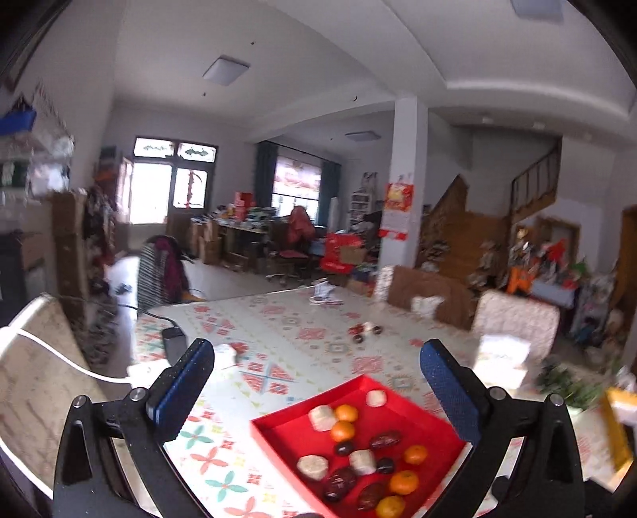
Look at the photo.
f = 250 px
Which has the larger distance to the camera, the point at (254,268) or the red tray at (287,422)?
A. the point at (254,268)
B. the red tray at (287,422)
A. the point at (254,268)
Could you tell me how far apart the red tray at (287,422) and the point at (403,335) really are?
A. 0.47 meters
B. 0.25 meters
A. 0.47 meters
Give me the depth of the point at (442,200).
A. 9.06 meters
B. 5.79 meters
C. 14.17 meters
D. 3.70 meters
D. 3.70 meters
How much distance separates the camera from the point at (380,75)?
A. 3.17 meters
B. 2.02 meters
B. 2.02 meters
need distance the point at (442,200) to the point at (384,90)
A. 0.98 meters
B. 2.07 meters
B. 2.07 meters
